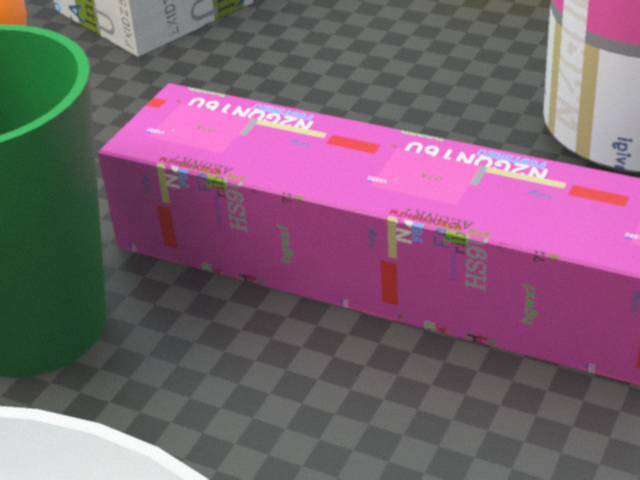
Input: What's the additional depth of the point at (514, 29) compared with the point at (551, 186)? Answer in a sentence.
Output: The point at (514, 29) is farther from the camera than the point at (551, 186) by 15.7 cm.
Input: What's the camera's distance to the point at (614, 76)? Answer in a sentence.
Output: The image puts the point at (614, 76) at a depth of 40.5 cm.
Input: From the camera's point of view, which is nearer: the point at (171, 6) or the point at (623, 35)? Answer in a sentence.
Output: Comparing the point at (171, 6) with the point at (623, 35), the nearer to the camera is the point at (623, 35).
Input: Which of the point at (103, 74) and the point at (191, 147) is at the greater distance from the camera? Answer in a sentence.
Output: Out of the point at (103, 74) and the point at (191, 147), the one further from the camera is the point at (103, 74).
